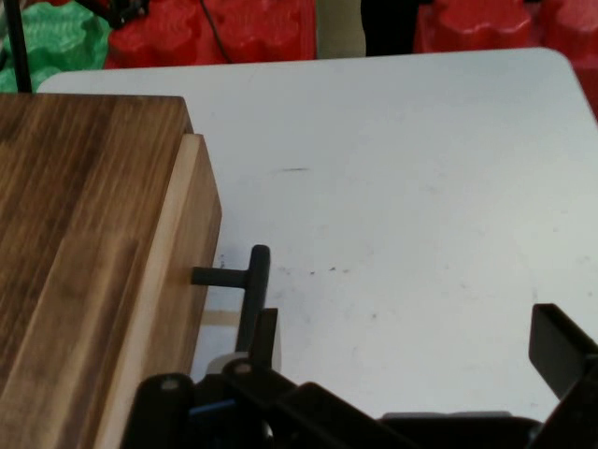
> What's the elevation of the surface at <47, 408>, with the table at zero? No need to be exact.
about 0.14 metres
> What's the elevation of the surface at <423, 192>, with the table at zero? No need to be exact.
about 0.00 metres
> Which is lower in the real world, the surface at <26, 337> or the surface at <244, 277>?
the surface at <244, 277>
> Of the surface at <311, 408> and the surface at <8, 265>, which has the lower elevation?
the surface at <8, 265>
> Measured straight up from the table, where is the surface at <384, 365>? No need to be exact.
about 0.00 metres
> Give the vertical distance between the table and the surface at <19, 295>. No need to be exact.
about 0.14 metres
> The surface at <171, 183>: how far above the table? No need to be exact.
about 0.12 metres
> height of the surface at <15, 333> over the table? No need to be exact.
about 0.14 metres
